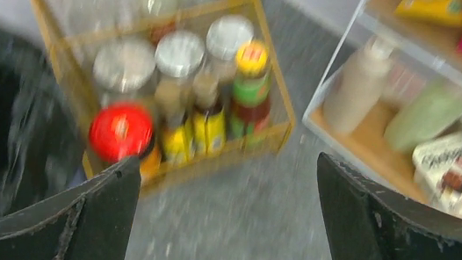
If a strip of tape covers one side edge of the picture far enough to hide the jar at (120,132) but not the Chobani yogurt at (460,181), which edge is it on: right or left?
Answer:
Left
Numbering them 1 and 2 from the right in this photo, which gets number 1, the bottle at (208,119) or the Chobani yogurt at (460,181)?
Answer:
The Chobani yogurt
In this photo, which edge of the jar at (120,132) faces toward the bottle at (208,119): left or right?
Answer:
Right
